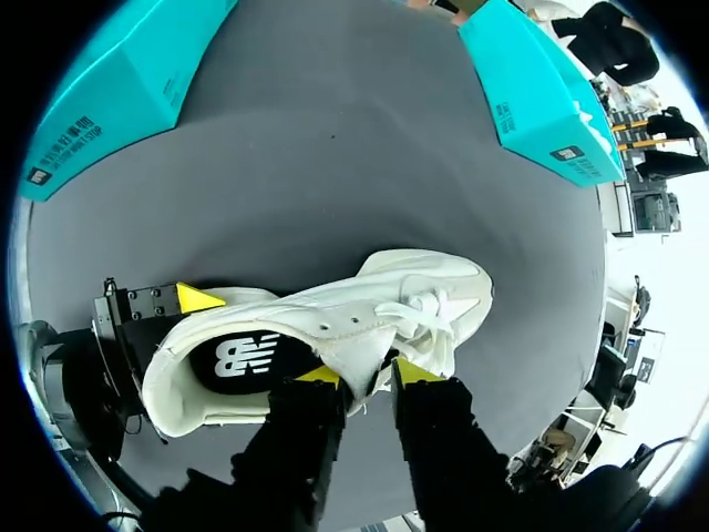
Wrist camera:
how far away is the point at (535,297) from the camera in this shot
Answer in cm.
Maybe 30.4 centimeters.
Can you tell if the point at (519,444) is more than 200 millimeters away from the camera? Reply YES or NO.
YES
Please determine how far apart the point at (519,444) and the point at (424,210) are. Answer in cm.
Best guess: 57.3 centimeters.
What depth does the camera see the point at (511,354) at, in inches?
The point at (511,354) sits about 11.5 inches away.
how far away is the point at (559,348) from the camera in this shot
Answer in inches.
14.1 inches from the camera.
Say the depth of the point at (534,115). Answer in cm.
Somewhere near 19.2 centimeters.
